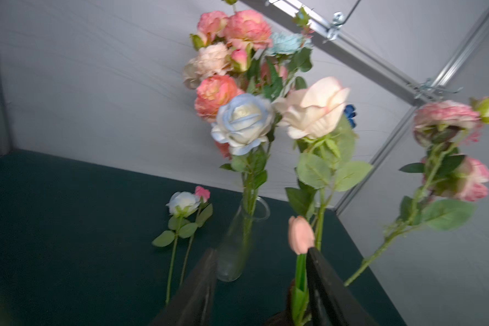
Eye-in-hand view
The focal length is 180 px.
Operator: If only the pink bud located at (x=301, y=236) can be moved, which way, right or left, should it go in the camera image to line up with the gripper?
Robot: left
Operator: Suppose someone stood far beyond both objects, looking straight back toward the camera. Which would be nearer to them, the vase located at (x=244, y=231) or the pink bud?
Robot: the vase
Operator: If the true camera distance of the vase were mistakenly recorded as the distance of the pink bud, would the recorded value for the pink bud be too low or too high?
Robot: too high
